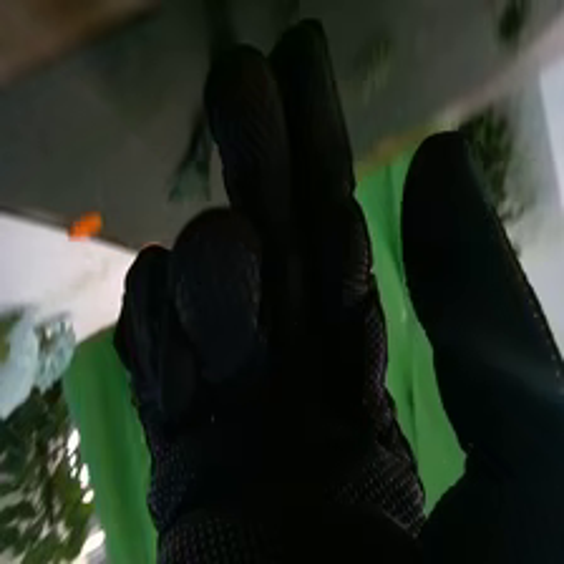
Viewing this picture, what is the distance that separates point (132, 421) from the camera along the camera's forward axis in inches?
53.09

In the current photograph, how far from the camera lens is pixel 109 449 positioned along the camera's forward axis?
132.0 centimetres

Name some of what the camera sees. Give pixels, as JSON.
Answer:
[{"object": "dark green sprig", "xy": [192, 167]}]

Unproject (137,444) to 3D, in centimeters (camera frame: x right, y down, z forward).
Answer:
(-70.4, 44.2, 135.0)

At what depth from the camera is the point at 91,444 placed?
1303 mm

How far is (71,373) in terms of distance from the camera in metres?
1.290

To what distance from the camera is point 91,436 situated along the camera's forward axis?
1304 millimetres

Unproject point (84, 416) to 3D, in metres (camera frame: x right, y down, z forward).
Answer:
(-0.922, 0.355, 1.298)

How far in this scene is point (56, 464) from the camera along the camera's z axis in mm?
2580

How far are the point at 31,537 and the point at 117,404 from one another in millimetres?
2111

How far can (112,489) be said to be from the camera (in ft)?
4.321

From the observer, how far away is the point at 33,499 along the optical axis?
2.531 metres
